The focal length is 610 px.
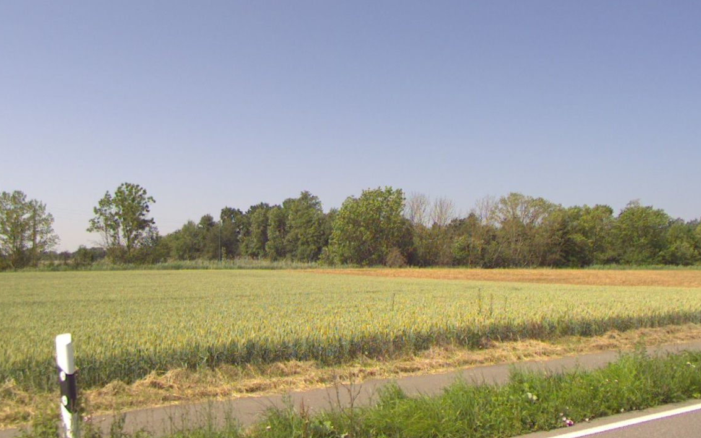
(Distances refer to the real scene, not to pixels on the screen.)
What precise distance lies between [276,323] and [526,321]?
20.1 feet

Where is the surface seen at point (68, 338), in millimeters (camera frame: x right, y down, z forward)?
(-4499, 1831, 9216)

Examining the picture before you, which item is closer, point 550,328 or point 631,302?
point 550,328

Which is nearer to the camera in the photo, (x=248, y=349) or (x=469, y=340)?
(x=248, y=349)

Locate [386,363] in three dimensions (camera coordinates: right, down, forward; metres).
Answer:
(0.57, 2.26, 10.01)

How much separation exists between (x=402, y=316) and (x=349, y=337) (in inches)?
79.8

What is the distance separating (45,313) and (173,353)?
271 inches

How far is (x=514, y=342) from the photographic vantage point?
1269 centimetres

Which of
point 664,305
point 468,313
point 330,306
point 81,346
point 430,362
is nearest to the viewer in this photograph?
point 81,346

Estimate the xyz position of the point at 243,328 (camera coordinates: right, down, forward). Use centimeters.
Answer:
(-193, 187, 1069)

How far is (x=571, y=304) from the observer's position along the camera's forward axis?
1677cm

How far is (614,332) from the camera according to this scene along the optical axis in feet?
48.8

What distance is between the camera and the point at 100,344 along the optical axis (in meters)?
8.61

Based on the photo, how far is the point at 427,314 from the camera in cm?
1341

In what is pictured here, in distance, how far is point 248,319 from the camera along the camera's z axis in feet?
41.1

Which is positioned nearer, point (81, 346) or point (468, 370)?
point (81, 346)

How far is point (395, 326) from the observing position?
39.5ft

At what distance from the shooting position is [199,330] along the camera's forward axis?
417 inches

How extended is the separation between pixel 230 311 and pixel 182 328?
4766mm

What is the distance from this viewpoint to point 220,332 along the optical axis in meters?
10.2

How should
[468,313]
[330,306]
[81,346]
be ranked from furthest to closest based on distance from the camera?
[330,306] → [468,313] → [81,346]

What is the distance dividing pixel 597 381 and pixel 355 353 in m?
4.51

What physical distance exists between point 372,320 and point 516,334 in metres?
3.41
